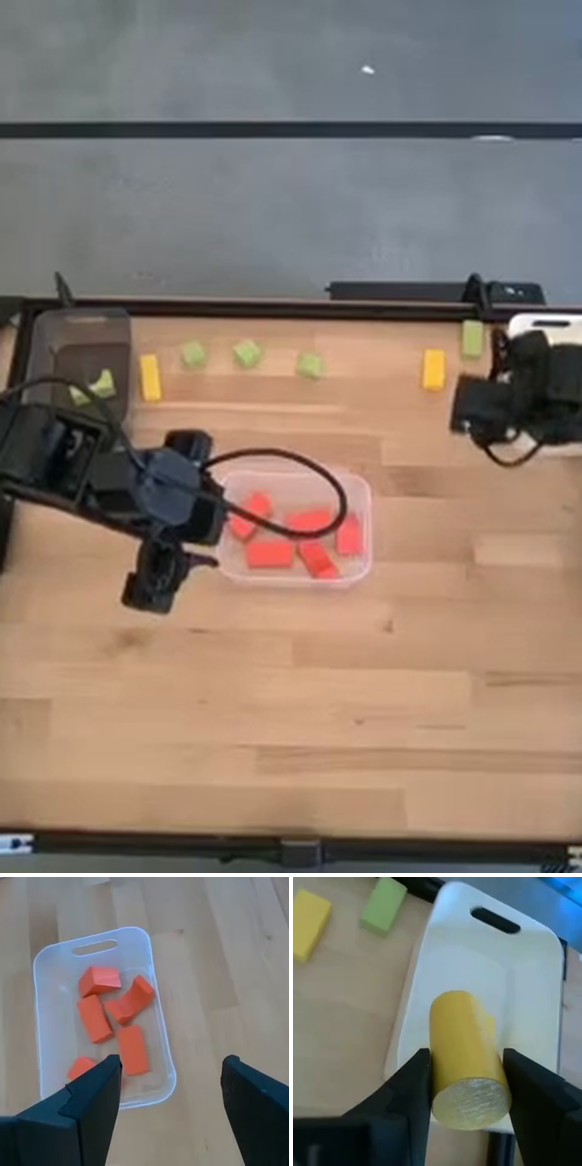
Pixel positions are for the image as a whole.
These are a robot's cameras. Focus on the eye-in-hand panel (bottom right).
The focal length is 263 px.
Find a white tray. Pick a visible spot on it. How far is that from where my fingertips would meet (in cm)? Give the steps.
Where the fingertips would meet: pixel (468, 1067), depth ≈ 10.9 cm
White tray: pixel (532, 966), depth ≈ 29.6 cm
Forward = object depth − fingertip depth = 29.6 − 10.9 = 18.7 cm
Right of the fingertips ≈ 9.1 cm
Down from the fingertips ≈ -8.2 cm
Straight-line distance = √(forward² + right² + down²) = √(18.7² + 9.1² + (-8.2)²) = 22.4 cm
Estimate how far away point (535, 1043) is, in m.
0.264
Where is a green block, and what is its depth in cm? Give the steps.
Location: (384, 903)
Opposite edges: (369, 898), (398, 912)
Span in the image = √((398 − 369)² + (912 − 898)²) = 32 px
Real span ≈ 3.2 cm
Distance = focal length × real span ÷ span in the image = 263 × 3.2 ÷ 32 = 26.3 cm
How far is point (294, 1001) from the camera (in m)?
0.234
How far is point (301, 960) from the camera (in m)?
0.240
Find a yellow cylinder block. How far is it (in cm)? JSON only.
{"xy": [464, 1062], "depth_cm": 9.2}
